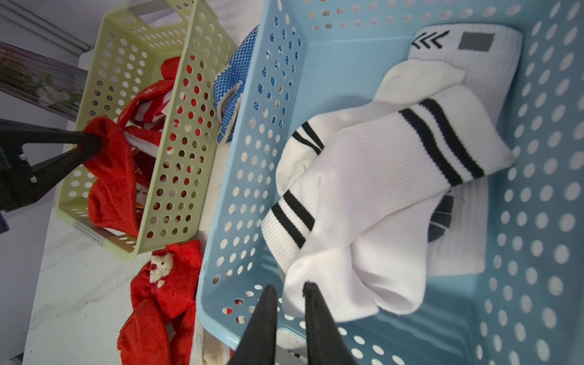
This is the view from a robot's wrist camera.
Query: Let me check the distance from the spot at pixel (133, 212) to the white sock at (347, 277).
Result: about 23.6 centimetres
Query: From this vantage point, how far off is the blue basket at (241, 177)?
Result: about 18.4 centimetres
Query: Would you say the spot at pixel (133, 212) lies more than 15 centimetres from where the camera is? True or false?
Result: true
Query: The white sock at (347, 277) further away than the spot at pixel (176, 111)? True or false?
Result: false
